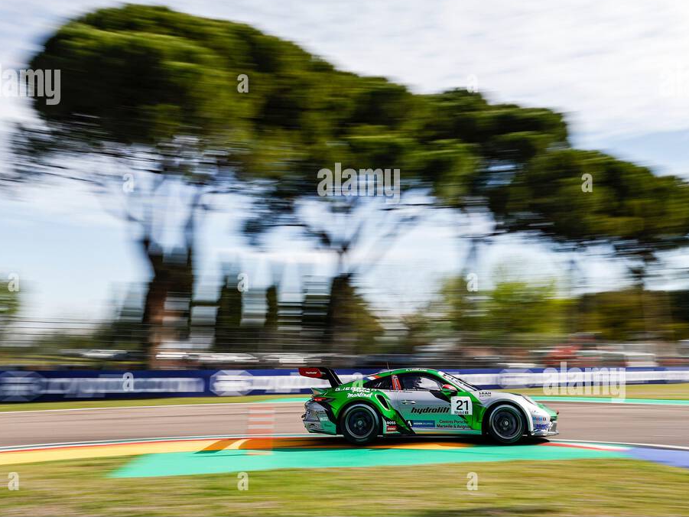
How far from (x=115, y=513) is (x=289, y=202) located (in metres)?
22.0

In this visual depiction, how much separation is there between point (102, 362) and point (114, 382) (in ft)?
5.27

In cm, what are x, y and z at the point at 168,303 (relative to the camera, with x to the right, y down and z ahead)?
(-584, 147, 2623)

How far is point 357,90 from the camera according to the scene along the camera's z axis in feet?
90.1

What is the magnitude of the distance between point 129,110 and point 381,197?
10.2 meters

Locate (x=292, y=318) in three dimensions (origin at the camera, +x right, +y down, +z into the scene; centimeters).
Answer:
(-186, 213, 2820)

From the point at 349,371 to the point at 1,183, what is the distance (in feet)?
39.7

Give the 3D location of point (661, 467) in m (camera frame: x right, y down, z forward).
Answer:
(3.45, 2.27, 8.59)

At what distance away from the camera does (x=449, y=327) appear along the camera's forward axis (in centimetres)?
3065

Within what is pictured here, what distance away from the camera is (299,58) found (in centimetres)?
2562

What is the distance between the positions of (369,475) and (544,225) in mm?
26980

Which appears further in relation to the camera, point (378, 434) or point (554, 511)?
point (378, 434)

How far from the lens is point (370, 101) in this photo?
27.7m

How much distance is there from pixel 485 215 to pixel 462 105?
4.93 meters

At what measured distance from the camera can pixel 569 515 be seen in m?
6.21

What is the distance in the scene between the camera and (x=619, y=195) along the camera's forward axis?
36.4m

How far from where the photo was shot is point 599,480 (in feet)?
25.3

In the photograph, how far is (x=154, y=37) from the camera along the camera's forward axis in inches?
875

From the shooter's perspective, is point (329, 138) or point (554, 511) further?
point (329, 138)

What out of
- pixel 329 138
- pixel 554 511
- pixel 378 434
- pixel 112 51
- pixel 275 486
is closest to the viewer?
pixel 554 511

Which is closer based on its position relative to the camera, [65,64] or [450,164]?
[65,64]

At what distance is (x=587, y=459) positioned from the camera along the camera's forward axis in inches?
365

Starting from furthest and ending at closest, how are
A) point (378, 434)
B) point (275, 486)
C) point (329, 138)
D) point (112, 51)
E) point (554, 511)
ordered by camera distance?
point (329, 138)
point (112, 51)
point (378, 434)
point (275, 486)
point (554, 511)
